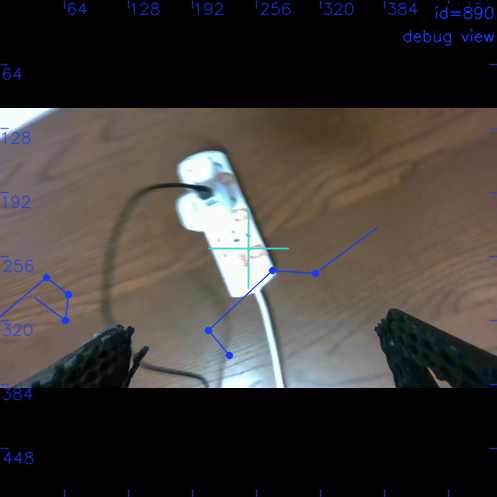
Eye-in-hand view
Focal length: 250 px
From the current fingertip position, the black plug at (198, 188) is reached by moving 0.06 metres to the left, 0.01 metres up and 0.24 metres forward.
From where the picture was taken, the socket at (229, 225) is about 0.34 metres away.
